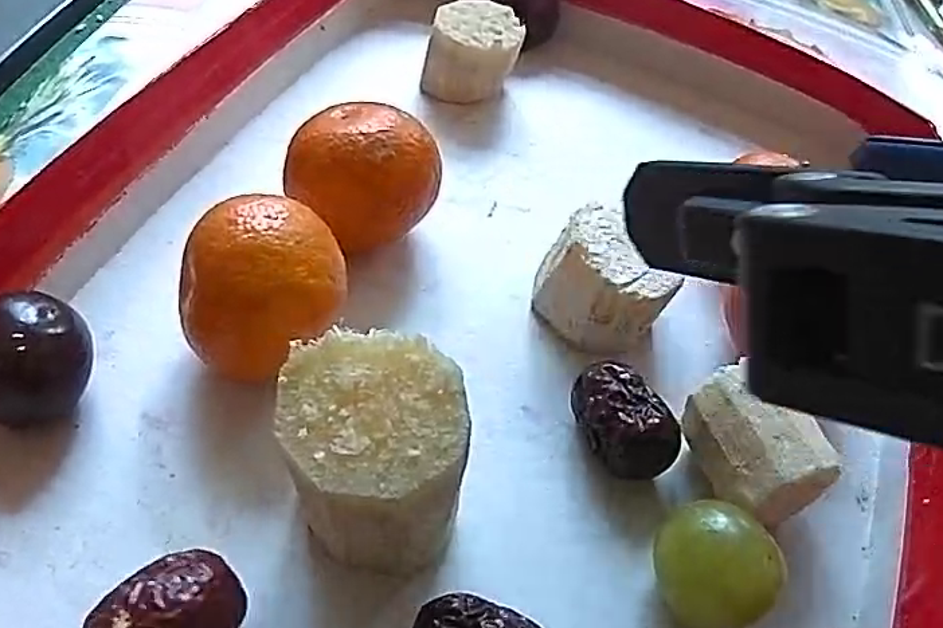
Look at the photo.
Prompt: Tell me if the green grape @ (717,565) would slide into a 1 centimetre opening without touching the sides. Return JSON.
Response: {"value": false}

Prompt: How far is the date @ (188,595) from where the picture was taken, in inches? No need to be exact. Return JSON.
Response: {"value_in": 5}

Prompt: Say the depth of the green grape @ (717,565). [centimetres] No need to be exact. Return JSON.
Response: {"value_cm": 13}

